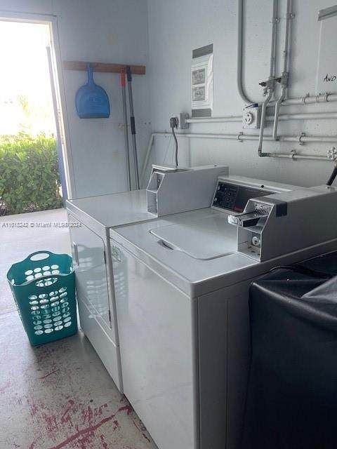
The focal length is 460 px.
Measure how far the blue dustpan at pixel (92, 99) and the top-loading washer lid at pixel (201, 237) are from each other. Give it in meters.
1.73 m.
Of the point at (326, 26) and the blue dustpan, which has the smaller depth?
The point at (326, 26).
Quick one: depth of the top-loading washer lid at pixel (201, 237)? Give it in meters.
1.92 m.
Next: the white metal pipe at pixel (263, 121) or the point at (176, 270), which is closer to the camera?
The point at (176, 270).
Do you think the point at (278, 313) or the teal plastic laundry basket is closer to the camera?
The point at (278, 313).
What's the spatial distance between the white metal pipe at pixel (263, 121) and the teal plastic laundry basket at pixel (45, 296)? Give it in meters.
1.54 m.
